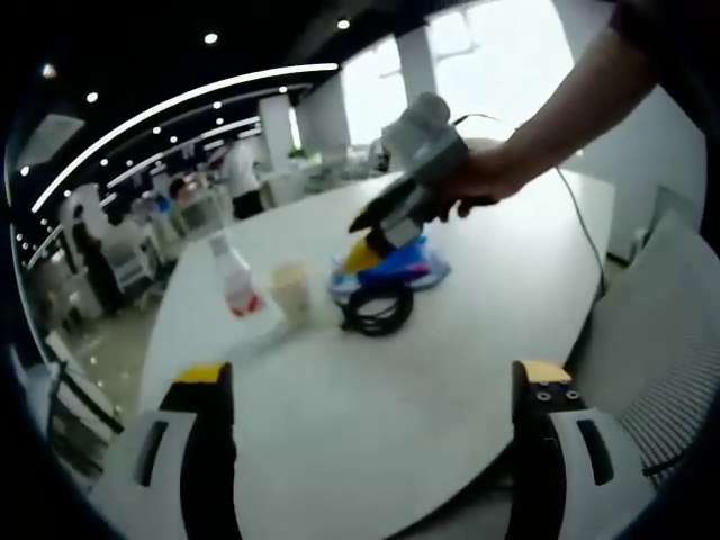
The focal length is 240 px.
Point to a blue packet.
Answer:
[396, 259]

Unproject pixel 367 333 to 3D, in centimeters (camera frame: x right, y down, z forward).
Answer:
(-0.4, 9.1, 31.2)

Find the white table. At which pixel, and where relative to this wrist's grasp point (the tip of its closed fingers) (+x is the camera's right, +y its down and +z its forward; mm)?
(471,338), offset (136, 45, 159)

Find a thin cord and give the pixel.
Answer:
(581,219)

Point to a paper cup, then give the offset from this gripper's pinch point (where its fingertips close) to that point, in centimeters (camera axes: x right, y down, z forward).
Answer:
(291,291), offset (-10.5, -1.4, 19.2)

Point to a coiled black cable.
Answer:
(378, 307)

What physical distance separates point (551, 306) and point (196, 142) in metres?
3.468

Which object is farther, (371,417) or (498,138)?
(498,138)

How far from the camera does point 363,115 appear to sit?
373.6cm

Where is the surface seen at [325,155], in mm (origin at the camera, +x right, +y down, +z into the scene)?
(-621, -1539, 3073)

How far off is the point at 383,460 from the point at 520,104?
9.077ft

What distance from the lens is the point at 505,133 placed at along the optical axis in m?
1.952

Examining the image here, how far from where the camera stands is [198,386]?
0.228 feet

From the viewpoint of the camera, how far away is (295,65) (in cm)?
307.0

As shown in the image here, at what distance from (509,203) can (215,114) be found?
615.1 cm

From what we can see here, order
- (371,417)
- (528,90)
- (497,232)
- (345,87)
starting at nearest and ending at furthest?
(371,417)
(497,232)
(528,90)
(345,87)

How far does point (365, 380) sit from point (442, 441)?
4.56 inches

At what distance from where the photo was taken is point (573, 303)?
27.8 centimetres

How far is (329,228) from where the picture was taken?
695 mm

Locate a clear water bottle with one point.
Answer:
(234, 280)

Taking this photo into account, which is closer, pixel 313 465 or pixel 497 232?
pixel 313 465

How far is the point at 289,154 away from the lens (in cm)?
332.9

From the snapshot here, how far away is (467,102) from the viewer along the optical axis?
83.54 inches
